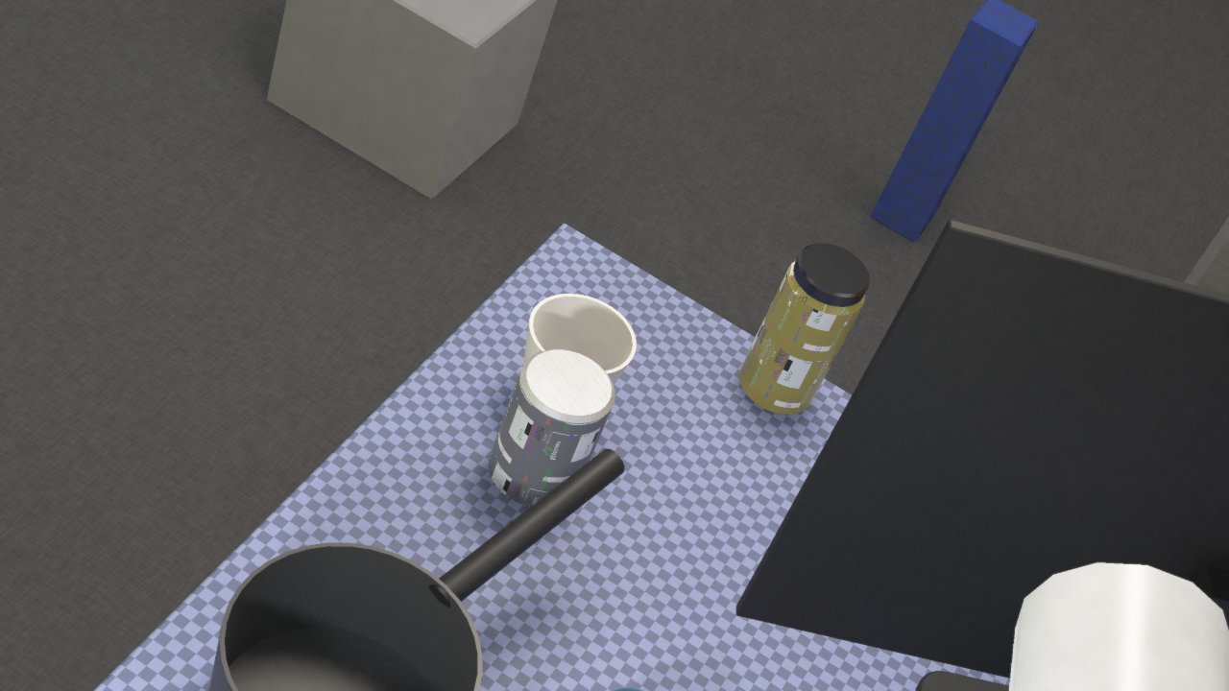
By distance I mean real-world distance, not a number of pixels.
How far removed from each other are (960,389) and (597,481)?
0.32m

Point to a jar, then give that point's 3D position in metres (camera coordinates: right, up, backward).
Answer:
(804, 328), at (0.155, 0.014, -1.543)

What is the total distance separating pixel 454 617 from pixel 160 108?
5.500 ft

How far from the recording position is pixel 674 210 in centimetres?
293.6

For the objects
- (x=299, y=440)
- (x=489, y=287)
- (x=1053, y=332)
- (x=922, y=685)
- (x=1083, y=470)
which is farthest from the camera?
(x=489, y=287)

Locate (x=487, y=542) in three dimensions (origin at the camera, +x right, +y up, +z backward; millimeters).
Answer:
(-87, -135, -1300)

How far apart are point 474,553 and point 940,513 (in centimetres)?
31.8

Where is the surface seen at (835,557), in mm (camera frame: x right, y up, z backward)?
(145, -138, -1237)

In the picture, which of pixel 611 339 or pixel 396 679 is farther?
pixel 611 339

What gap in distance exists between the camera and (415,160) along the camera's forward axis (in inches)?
108.69

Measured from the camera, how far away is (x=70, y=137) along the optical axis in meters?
2.67

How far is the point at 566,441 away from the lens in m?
1.41

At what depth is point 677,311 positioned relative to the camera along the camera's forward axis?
167.3 centimetres

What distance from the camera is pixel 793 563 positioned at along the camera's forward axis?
4.081 ft

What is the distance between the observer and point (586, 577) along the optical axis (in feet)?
4.71

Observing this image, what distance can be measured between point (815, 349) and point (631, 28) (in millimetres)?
1781

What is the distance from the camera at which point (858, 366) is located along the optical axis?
2.81m

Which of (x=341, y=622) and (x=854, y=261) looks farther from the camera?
(x=854, y=261)
